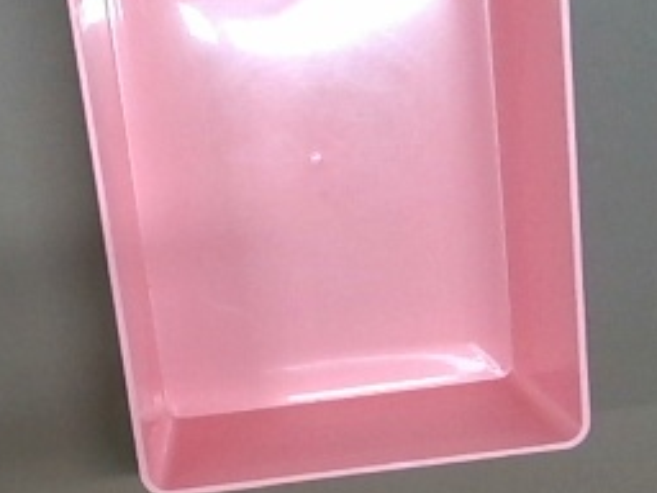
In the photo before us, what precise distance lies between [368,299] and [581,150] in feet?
0.503

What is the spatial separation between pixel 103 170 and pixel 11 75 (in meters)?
0.118

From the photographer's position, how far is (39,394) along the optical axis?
1.987ft

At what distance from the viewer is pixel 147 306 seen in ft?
1.954

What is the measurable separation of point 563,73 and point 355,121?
0.433 feet

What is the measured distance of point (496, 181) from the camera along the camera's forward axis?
24.34 inches

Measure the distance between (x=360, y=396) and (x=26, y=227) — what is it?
0.232m

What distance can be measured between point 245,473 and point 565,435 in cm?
17.3

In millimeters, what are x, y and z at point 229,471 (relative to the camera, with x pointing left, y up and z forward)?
(55, -124, 542)

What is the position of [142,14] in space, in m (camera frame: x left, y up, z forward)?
(0.109, 0.135, 0.577)

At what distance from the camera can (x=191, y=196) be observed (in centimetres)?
59.9

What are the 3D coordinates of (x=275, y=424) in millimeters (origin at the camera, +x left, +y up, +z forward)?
(33, -108, 599)

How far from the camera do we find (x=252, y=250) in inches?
23.96

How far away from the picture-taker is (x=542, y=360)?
23.26 inches

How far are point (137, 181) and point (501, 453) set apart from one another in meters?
0.261

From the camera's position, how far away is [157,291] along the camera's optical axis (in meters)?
0.606

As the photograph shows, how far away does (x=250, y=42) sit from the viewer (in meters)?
0.588

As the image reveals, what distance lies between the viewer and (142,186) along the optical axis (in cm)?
59.4
